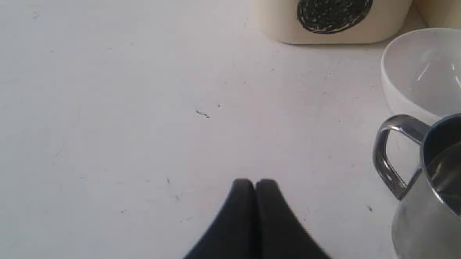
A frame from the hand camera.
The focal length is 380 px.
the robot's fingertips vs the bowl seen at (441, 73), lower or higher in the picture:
Lower
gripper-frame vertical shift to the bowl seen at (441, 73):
0.024 m down
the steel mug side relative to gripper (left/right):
Right
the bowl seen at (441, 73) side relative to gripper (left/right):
Right
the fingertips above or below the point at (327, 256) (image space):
Above
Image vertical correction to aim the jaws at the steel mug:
Down
